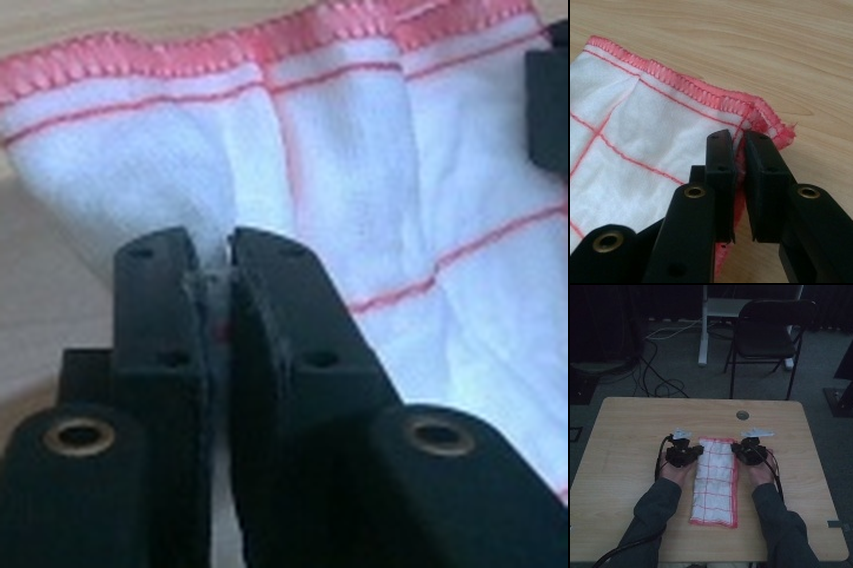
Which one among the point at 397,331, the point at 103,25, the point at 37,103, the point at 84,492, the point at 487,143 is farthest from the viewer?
the point at 103,25

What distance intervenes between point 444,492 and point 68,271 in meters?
0.14

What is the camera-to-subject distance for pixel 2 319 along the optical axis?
0.17m

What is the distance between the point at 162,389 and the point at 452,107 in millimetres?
109

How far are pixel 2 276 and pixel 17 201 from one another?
22 millimetres

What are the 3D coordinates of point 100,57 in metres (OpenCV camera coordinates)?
(-0.024, -0.030, 0.109)

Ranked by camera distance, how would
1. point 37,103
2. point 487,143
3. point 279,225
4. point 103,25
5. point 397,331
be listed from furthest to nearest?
point 103,25 > point 487,143 > point 397,331 > point 279,225 > point 37,103

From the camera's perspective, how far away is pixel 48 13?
23.3 cm

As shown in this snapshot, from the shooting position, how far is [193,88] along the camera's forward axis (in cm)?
12.7

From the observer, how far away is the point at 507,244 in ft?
0.59

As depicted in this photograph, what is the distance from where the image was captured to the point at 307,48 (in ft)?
0.45

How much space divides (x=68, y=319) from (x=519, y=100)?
0.10 m

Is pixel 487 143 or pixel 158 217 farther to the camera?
pixel 487 143

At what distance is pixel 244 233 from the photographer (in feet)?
0.38

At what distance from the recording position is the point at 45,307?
0.588 feet

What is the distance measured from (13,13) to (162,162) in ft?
0.46

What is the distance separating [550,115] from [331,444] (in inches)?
4.16

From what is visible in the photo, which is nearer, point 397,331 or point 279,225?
point 279,225

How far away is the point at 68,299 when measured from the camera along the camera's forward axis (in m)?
0.18

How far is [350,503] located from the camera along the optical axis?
7.6 cm

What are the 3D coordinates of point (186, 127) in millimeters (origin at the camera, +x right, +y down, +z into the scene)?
(-14, -22, 118)

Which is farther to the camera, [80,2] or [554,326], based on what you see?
[80,2]

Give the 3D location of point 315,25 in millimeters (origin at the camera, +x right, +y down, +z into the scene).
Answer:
(4, -41, 138)
